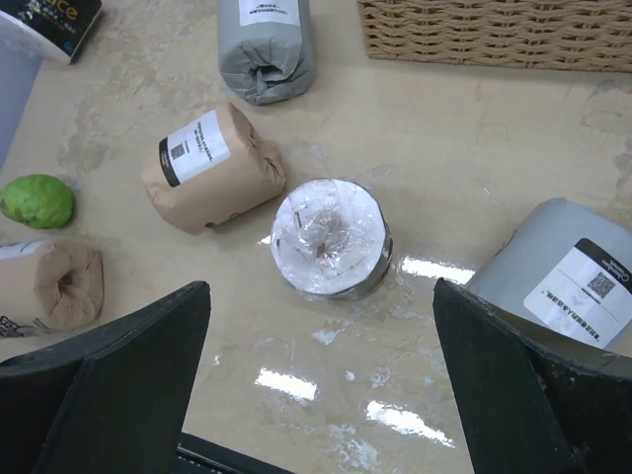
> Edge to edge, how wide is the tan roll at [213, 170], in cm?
approx. 13.5 cm
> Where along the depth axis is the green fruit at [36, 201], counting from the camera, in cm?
approx. 47.2 cm
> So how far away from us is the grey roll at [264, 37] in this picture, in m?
approx. 0.387 m
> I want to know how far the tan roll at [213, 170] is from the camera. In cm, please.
approx. 37.0 cm
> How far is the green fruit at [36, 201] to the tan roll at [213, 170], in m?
approx. 0.270 m
